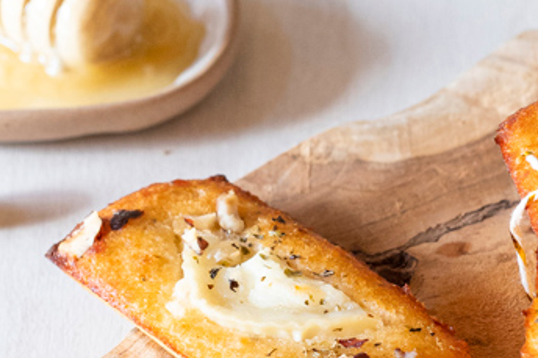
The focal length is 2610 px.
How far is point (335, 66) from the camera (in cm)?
54.9
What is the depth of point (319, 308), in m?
0.46
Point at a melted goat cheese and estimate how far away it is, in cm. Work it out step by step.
Location: (258, 294)
Edge pixels: (182, 272), (371, 322)
Size in pixels = √((371 - 182)² + (322 - 272)²) = 196 px
Physical size ≈ 3.5 cm
Distance from the camera = focal length · physical size / size in pixels = 2610 · 3.5 / 196 = 46.6 cm
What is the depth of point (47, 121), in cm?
51.3
